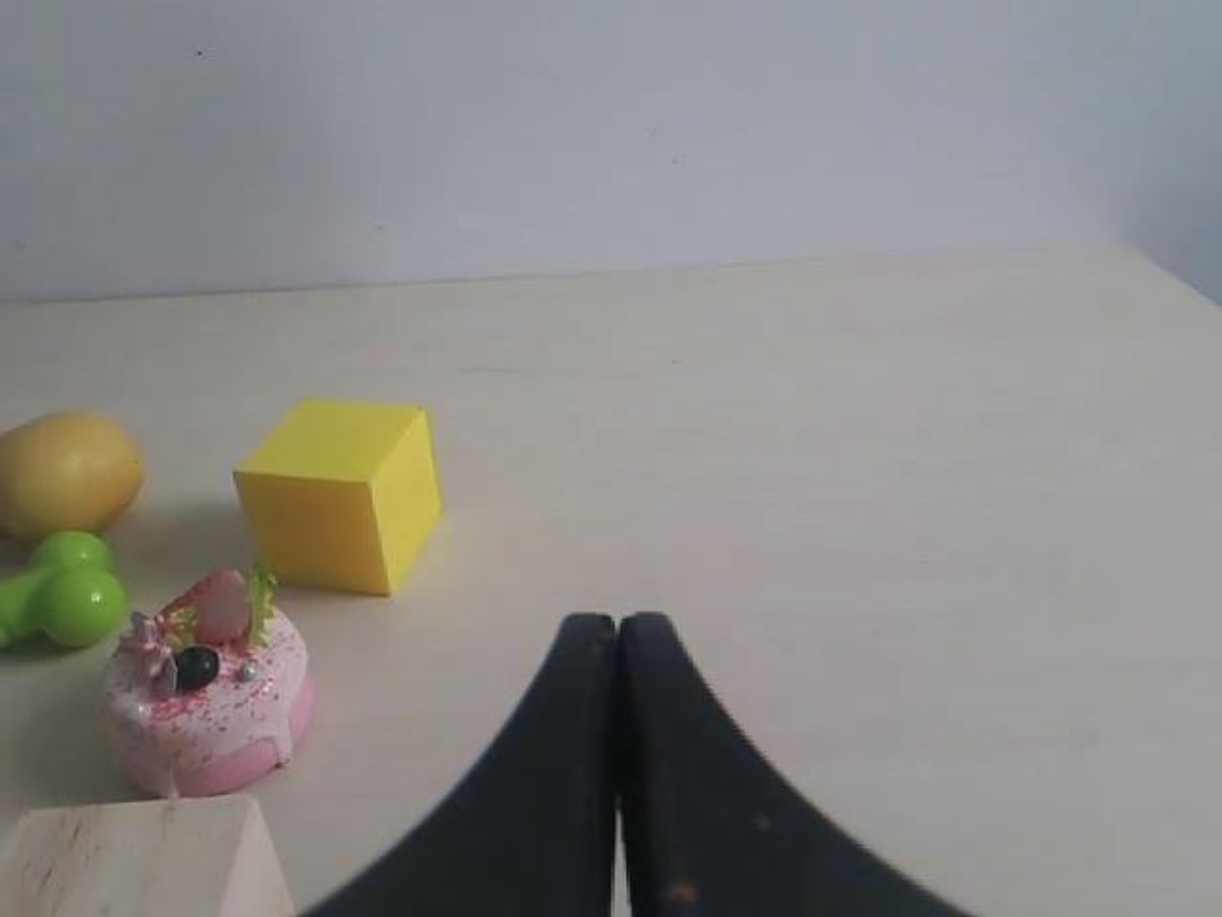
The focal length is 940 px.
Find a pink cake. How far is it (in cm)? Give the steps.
Position in the image: (210, 688)
Opposite edges: (164, 610), (250, 782)
Apparent size = sqrt((250 - 164)**2 + (782 - 610)**2) = 192 px
Actual size ~ 6.4 cm
Depth = focal length * actual size / apparent size = 940 * 6.4 / 192 = 31.3 cm
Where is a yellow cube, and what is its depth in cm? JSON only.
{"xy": [337, 491], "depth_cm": 36.7}
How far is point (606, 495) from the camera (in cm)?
45.2
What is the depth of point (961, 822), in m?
0.300
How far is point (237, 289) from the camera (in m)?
0.676
